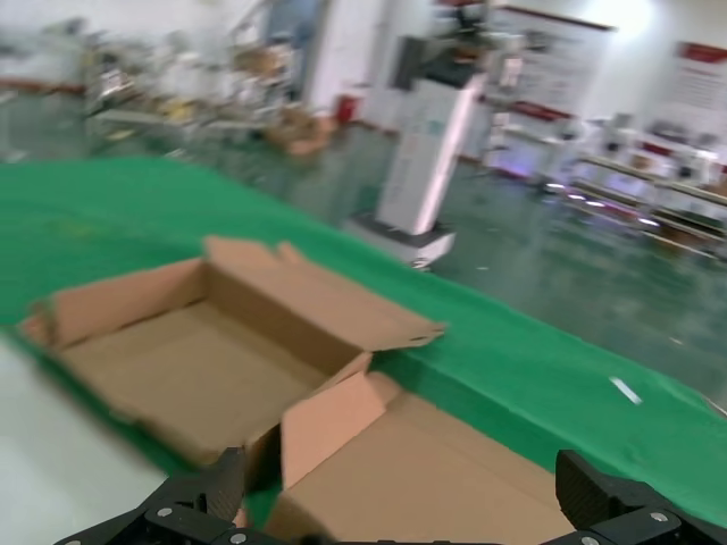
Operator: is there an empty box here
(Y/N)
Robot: Y
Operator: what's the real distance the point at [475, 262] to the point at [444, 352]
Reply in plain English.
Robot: Best guess: 2.77m.
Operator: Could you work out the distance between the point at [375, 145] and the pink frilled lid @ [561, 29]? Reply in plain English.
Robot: I can't tell, because I don't see any pink frilled lid.
